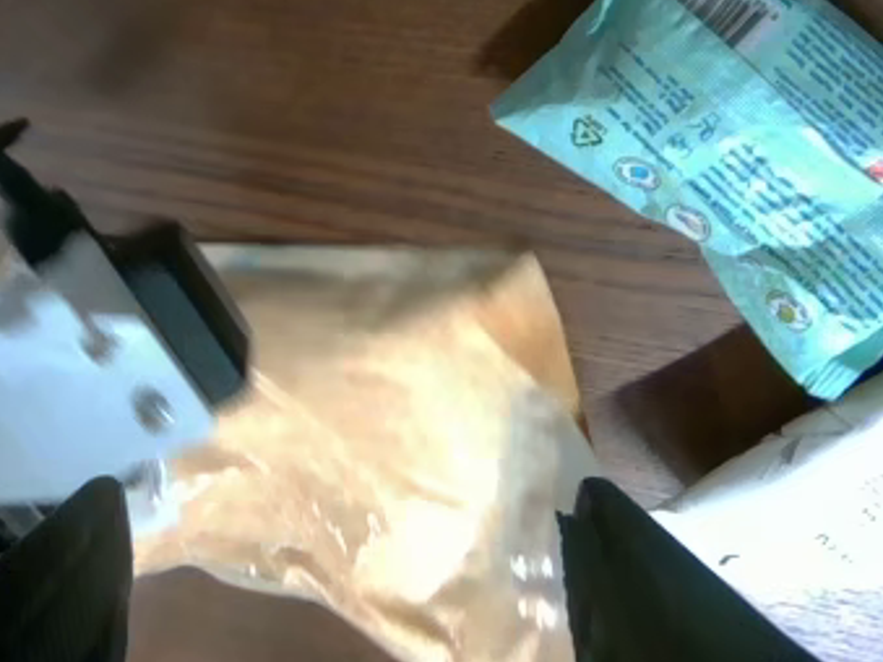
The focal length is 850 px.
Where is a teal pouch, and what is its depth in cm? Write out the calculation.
Pixel: (717, 97)
Edges: (701, 247), (880, 48)
Apparent size = sqrt((880 - 701)^2 + (247 - 48)^2) = 268 px
Real size: about 6.3 cm
Distance = focal length * real size / apparent size = 850 * 6.3 / 268 = 20.0 cm
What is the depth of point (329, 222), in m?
0.288
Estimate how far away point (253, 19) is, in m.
0.273
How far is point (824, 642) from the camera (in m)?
0.288
